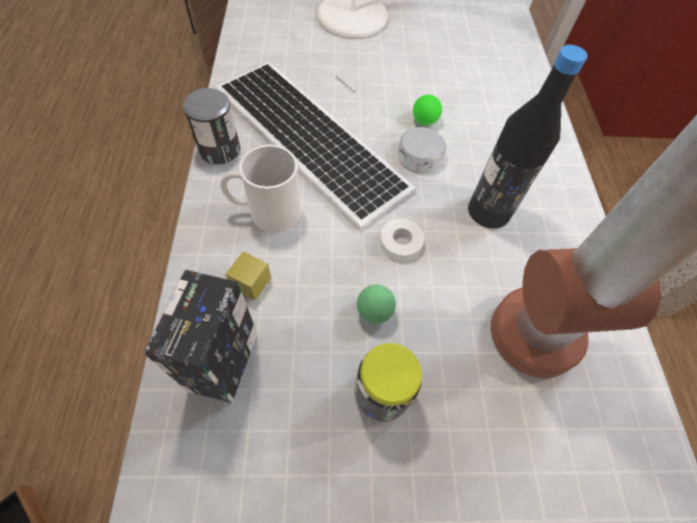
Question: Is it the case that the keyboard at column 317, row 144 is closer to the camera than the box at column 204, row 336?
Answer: no

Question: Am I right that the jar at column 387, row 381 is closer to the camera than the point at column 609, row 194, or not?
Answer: yes

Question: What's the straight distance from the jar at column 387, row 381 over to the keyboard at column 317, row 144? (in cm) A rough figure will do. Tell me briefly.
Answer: 47 centimeters or so.

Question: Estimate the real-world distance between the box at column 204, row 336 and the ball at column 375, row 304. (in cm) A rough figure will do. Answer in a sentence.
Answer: My estimate is 24 centimeters.

